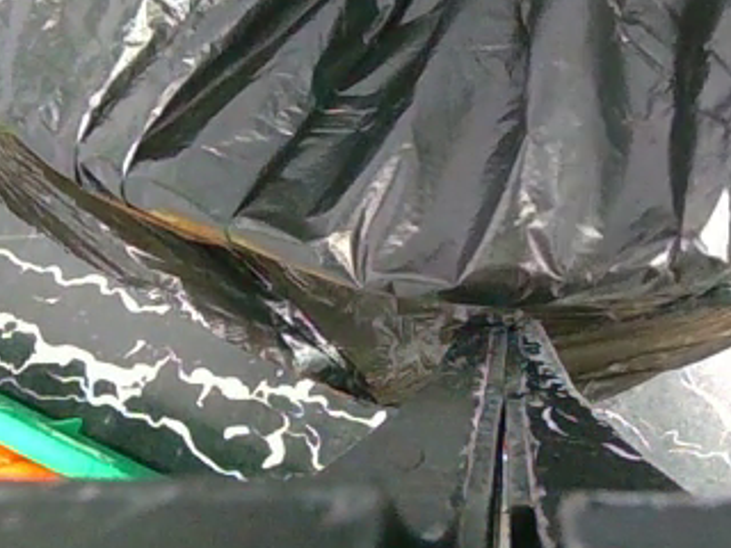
Say the depth of the surface at <339, 204>. Give it in cm.
Answer:
10.8 centimeters
The surface at <629, 464> — depth (cm)?
Answer:
8.0 centimeters
what's the real distance the surface at <339, 204> to the surface at <460, 279>
Give it in cm.
Answer:
1.7 centimeters
Would you say the surface at <531, 181> sits under 20 centimeters away from the camera? Return a boolean.
Answer:
true
How far off is the surface at <460, 279> from whoever took this picture (cm)?
Answer:
10.3 centimeters
